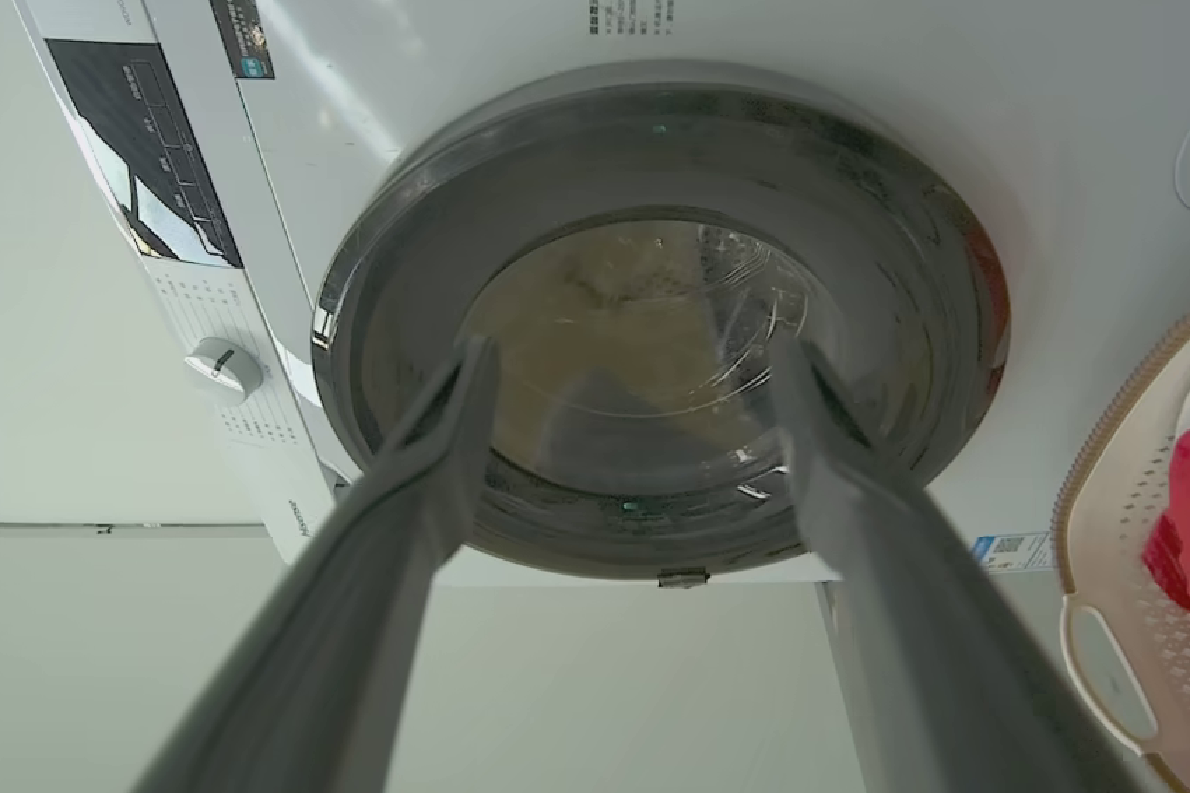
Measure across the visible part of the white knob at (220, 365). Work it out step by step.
Real size: about 5.2 cm
Edge pixels: (199, 344), (249, 395)
Apparent size = sqrt((249 - 199)^2 + (395 - 344)^2) = 71 px
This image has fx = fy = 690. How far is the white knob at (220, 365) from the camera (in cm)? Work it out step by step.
Distance = focal length * real size / apparent size = 690 * 5.2 / 71 = 50.5 cm
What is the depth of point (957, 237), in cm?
40.5
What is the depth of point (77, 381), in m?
1.31
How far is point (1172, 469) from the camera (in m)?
0.45
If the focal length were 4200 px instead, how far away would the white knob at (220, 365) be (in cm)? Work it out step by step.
Distance = focal length * real size / apparent size = 4200 * 5.2 / 71 = 307.6 cm
